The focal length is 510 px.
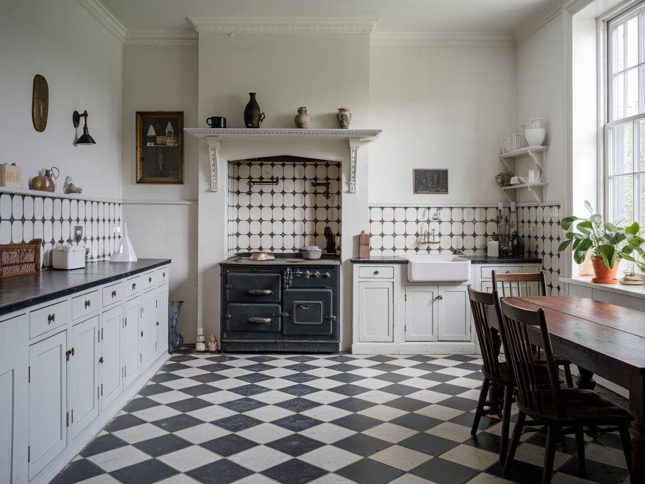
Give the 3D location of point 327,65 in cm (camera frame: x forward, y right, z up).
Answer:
(526, 5, 181)

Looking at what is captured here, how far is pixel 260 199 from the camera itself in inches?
224

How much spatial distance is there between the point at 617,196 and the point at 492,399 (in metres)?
2.20

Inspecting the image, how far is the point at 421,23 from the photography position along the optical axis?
5.28m

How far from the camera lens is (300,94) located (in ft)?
17.3

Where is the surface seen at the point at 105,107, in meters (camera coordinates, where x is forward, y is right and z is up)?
(4.97, -2.11, 1.31)

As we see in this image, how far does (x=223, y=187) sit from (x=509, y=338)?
3.50 meters

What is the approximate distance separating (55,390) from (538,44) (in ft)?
16.8

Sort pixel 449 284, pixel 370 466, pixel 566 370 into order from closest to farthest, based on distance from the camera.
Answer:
pixel 370 466, pixel 566 370, pixel 449 284

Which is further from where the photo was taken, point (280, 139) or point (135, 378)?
point (280, 139)

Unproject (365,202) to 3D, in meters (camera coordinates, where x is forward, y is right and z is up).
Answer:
(5.30, 0.45, 0.41)

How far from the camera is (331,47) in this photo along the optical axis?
5.25 m

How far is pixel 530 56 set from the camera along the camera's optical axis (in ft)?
17.4

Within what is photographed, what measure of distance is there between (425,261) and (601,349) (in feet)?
9.83

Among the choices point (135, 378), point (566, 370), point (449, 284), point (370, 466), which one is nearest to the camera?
point (370, 466)

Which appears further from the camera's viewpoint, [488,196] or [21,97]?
[488,196]

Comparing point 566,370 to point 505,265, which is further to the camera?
point 505,265

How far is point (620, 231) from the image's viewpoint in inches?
154

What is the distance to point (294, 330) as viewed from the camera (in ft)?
16.4

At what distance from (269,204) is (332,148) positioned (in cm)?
97

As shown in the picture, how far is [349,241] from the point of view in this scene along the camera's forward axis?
5.28 metres

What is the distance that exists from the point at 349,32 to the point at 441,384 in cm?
355

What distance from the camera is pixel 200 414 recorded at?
345cm
